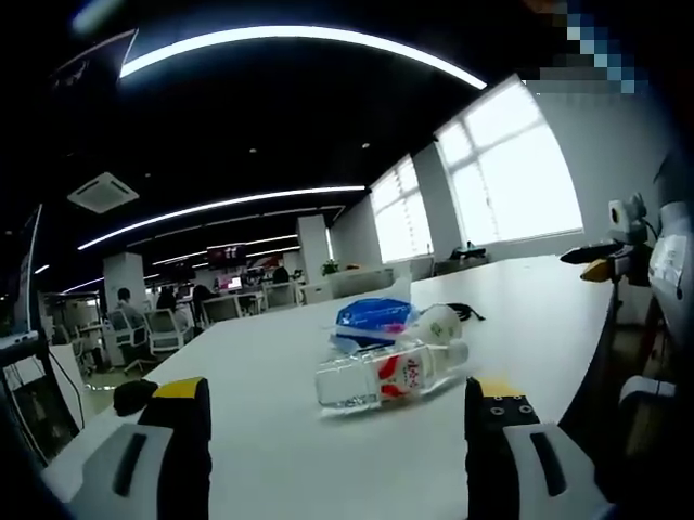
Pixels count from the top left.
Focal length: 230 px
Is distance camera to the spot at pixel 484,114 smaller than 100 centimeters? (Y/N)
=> N
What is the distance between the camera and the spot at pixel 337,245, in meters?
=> about 6.16 meters
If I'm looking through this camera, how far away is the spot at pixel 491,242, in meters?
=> about 2.48 meters
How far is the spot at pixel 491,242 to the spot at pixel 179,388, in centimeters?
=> about 312 centimeters
